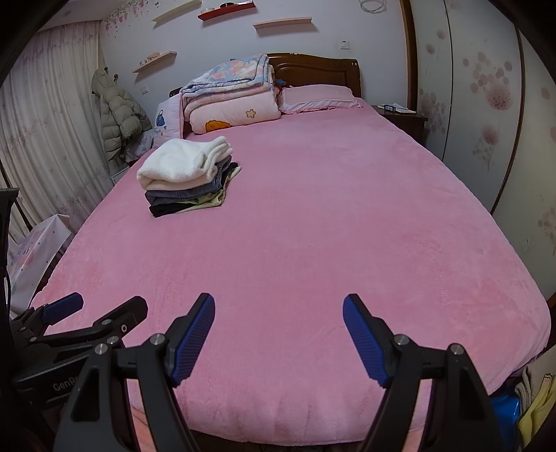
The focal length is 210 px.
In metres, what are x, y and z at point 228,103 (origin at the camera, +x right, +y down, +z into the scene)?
(-0.325, -0.886, 1.150)

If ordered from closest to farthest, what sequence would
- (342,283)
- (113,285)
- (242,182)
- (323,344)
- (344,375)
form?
(344,375)
(323,344)
(342,283)
(113,285)
(242,182)

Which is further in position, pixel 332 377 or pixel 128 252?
pixel 128 252

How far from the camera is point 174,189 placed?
57.7 centimetres

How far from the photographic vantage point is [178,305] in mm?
379

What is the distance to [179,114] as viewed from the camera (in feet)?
3.766

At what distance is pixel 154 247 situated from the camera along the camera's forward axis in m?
0.513

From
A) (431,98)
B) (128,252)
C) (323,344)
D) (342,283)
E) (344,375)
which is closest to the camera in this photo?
(344,375)

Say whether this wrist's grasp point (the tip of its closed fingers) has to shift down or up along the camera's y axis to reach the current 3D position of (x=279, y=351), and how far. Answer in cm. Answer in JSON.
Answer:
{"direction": "down", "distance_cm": 13.9}

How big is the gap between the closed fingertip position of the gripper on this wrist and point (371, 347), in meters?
0.067

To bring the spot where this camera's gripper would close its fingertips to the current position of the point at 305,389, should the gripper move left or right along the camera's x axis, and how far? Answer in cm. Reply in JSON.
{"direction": "right", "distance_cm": 3.8}

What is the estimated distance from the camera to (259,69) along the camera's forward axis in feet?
3.420

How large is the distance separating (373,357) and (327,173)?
2.107 feet

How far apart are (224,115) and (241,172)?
0.771 metres

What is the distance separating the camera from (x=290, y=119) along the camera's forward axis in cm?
122.1

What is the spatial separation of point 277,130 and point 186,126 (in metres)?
0.729

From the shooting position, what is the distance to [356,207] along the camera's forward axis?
50.7 cm

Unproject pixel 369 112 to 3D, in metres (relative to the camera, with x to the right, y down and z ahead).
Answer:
(0.635, -0.884, 1.191)

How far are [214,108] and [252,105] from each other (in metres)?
0.259

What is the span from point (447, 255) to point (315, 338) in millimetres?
326

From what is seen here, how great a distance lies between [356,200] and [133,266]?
625 mm

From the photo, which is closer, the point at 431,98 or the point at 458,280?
the point at 458,280

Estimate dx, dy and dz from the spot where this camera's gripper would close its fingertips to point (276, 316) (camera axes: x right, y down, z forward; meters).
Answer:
(-0.005, 0.095, 0.214)

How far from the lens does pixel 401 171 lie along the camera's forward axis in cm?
60.6

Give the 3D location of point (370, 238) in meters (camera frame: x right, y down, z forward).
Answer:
(0.199, -0.002, 0.430)

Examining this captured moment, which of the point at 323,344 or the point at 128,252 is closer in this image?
the point at 323,344

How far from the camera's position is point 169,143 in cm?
68.7
